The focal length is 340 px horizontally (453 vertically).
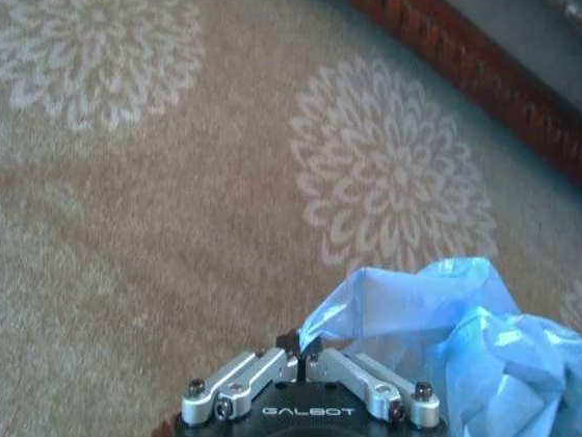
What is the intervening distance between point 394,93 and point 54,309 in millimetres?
662

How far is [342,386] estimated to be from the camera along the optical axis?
13.7 centimetres

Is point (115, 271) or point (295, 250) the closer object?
point (115, 271)

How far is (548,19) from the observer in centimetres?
55.9

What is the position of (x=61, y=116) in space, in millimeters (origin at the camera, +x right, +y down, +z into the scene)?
(-311, -104, 451)

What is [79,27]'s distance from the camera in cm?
51.0

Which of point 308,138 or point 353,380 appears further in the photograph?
point 308,138

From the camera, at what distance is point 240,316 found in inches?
17.51

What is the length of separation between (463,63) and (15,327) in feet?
2.43

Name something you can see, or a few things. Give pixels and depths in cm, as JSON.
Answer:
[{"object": "patterned carpet", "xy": [152, 239], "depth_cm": 43.8}]

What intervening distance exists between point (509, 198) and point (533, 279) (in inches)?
5.48

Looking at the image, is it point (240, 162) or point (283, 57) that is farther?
point (283, 57)

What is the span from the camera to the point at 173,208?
464 mm

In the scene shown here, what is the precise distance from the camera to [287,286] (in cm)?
48.4

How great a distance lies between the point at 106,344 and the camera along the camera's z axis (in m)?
0.38

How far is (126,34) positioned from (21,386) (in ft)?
1.32

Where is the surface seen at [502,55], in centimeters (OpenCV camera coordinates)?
(37.7, -21.7, 61.8)

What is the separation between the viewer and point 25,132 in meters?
0.42
